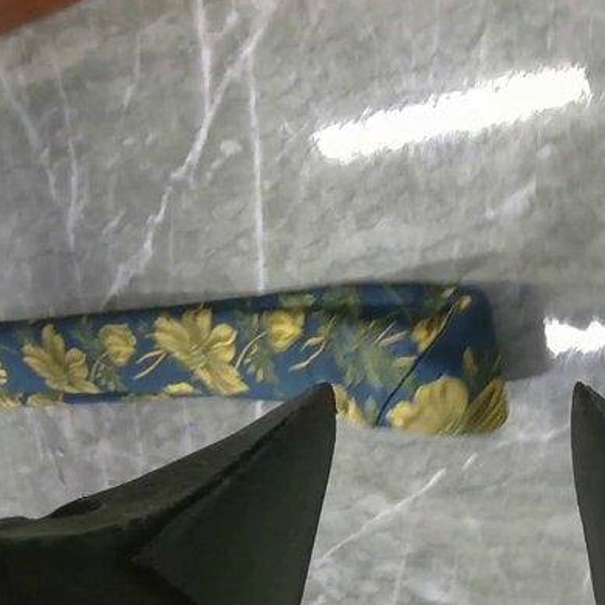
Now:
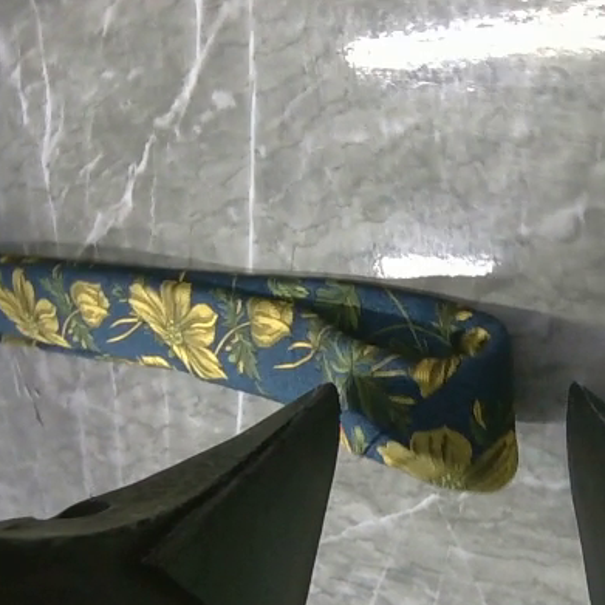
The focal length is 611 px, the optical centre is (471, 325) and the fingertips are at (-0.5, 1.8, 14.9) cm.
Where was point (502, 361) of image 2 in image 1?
[485, 315]
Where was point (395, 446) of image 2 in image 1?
[402, 405]
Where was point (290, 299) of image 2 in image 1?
[300, 306]
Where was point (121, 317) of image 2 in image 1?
[147, 352]
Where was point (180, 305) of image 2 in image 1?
[202, 329]
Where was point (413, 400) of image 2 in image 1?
[414, 357]
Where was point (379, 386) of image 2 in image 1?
[384, 352]
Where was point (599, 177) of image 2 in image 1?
[543, 159]
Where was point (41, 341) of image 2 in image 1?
[69, 392]
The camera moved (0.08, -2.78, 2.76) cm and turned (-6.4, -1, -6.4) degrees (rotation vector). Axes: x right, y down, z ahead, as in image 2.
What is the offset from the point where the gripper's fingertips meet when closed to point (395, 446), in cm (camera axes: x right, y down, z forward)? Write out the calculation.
In image 1: (402, 405)
Lens distortion: small
Corrected for the turn = (402, 405) rotated by (6.4, 1, 6.4) degrees = (409, 329)
Shift in y = 329 - 446 = -117 px
Pixels from centre = 329 - 325 = 4 px
Depth = (focal length * move down - pixels from centre * move ahead) / shift = (611 * (-2.78) - 4 * 2.76) / (-117) = (-1698.58 - 11.04) / (-117) = -1709.62 / (-117) = 14.6 cm
Right of the camera = (x - centre x) * depth / focal length = (395 - 471) * 14.6 / 611 = -1.8 cm
Down from the camera = (y - centre y) * depth / focal length = (446 - 325) * 14.6 / 611 = 2.9 cm
Offset = (right, down, depth) - fingertips = (-1.8, 2.9, 14.6) - (-0.5, 1.8, 14.9) = (-1.3, 1.1, -0.3) cm
Between the fingers? yes
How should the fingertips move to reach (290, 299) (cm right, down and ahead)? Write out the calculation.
In image 1: (300, 306)
Lens distortion: small
Corrected for the turn = (300, 306) rotated by (6.4, 1, 6.4) degrees = (317, 219)
Shift in y = 219 - 299 = -80 px
Pixels from centre = 219 - 325 = -106 px
Depth = (focal length * move down - pixels from centre * move ahead) / shift = (611 * (-2.78) - (-106) * 2.76) / (-80) = (-1698.58 - (-292.56)) / (-80) = -1406.02 / (-80) = 17.6 cm
Right of the camera = (x - centre x) * depth / focal length = (290 - 471) * 17.6 / 611 = -5.2 cm
Down from the camera = (y - centre y) * depth / focal length = (299 - 325) * 17.6 / 611 = -0.7 cm
Offset = (right, down, depth) - fingertips = (-5.2, -0.7, 17.6) - (-0.5, 1.8, 14.9) = (-4.7, -2.5, 2.7) cm
Between the fingers? no
